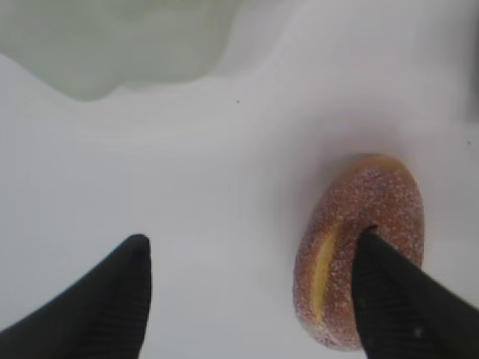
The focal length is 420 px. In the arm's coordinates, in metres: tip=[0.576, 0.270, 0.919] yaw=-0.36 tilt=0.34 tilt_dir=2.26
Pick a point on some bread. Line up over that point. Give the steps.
Bread: pixel (377, 192)
Where the gripper would land: (319, 158)
Error right in the image ≈ 0.034 m
Error up in the image ≈ -0.005 m
Image right, in the arm's axes = (cos(yaw), sin(yaw)) = (cos(-0.36), sin(-0.36)) = (0.936, -0.352)
Image up, in the arm's axes = (-sin(yaw), cos(yaw)) = (0.352, 0.936)
Move = error right * image right + error up * image up = 0.034 * (0.936, -0.352) + (-0.005) * (0.352, 0.936) = (0.030, -0.017) m
Target = tip + move = (0.576, 0.270) + (0.030, -0.017) = (0.606, 0.253) m
Distance to move = sqrt(0.030^2 + (-0.017)^2) = 0.034 m
Lined up already (within 0.02 m)? 0.034 >= 0.02, so no
